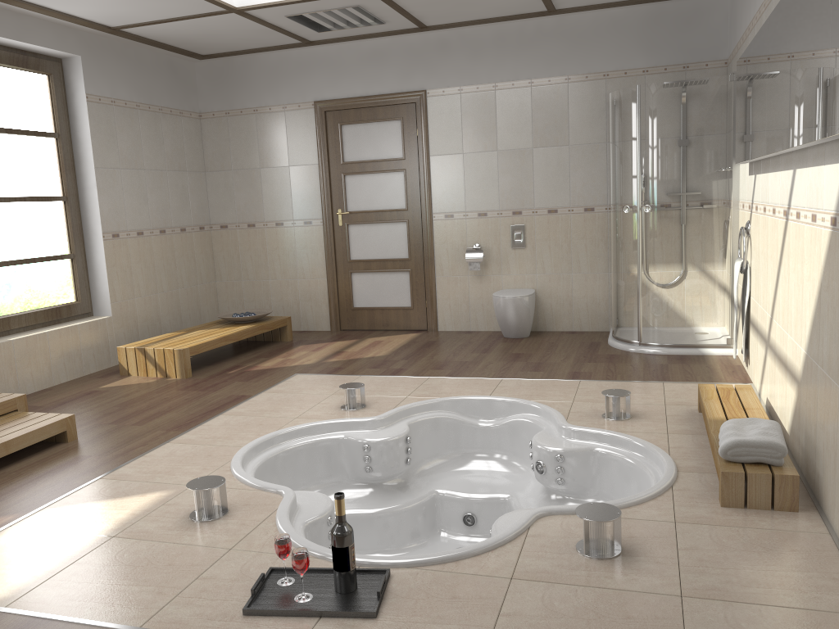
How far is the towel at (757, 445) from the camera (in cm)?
285.1
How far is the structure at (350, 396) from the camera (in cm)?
427.8
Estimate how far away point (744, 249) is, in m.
4.465
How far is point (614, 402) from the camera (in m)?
3.764
